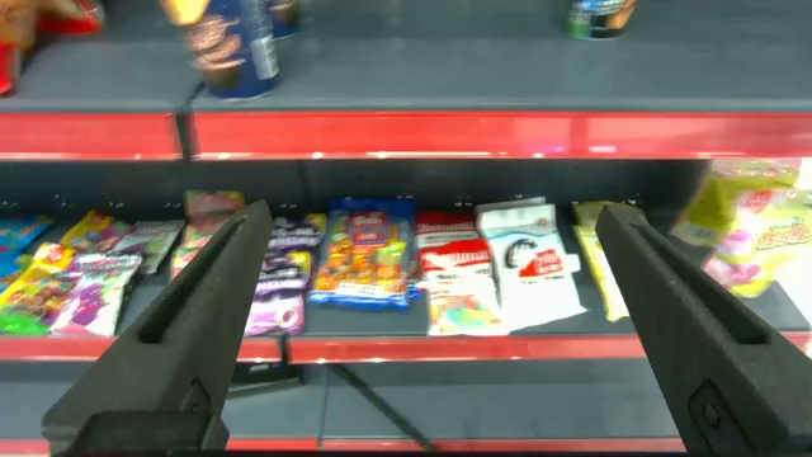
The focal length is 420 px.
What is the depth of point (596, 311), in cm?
69.8
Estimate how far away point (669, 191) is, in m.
0.829
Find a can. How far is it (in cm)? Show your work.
Position in the image: (599, 26)
Endpoints: (569, 19), (628, 19)
Apparent span = 628 - 569 = 59 px
Real span ≈ 6.1 cm
Distance from the camera = focal length · real span / apparent span = 420 · 6.1 / 59 = 43.4 cm
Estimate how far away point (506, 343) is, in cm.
67.4
